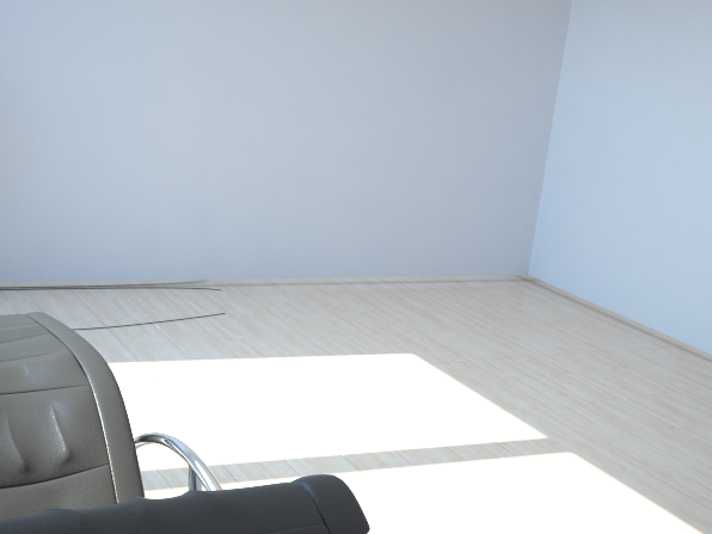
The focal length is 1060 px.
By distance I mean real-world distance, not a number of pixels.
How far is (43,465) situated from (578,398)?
3270mm

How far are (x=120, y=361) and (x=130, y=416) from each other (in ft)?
2.29

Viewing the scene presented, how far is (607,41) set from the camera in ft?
23.6

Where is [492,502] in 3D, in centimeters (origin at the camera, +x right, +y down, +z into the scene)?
(53, 92, 407)

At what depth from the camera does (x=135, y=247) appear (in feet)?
21.2

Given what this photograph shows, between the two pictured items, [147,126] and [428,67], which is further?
[428,67]

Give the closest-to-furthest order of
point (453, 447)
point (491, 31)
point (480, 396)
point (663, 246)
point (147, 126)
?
point (453, 447) → point (480, 396) → point (147, 126) → point (663, 246) → point (491, 31)

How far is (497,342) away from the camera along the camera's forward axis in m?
6.25

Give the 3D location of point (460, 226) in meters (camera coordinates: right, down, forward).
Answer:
(0.75, -0.29, 7.55)

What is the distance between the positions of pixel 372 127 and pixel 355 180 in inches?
14.5

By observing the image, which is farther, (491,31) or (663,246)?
(491,31)

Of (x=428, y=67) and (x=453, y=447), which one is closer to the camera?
(x=453, y=447)

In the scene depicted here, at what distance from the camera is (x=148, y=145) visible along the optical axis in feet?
20.8

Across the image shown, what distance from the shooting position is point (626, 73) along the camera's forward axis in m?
7.03

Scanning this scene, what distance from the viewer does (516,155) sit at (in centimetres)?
763

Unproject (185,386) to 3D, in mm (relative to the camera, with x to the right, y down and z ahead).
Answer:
(-781, 553, 4964)

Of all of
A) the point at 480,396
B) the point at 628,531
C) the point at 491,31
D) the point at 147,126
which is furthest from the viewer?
the point at 491,31

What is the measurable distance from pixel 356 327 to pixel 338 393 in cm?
115

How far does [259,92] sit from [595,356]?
102 inches

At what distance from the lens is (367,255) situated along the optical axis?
7.25 m

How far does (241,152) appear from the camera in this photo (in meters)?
6.63

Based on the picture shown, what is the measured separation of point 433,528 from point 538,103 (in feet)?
14.7

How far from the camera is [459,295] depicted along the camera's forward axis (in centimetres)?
726
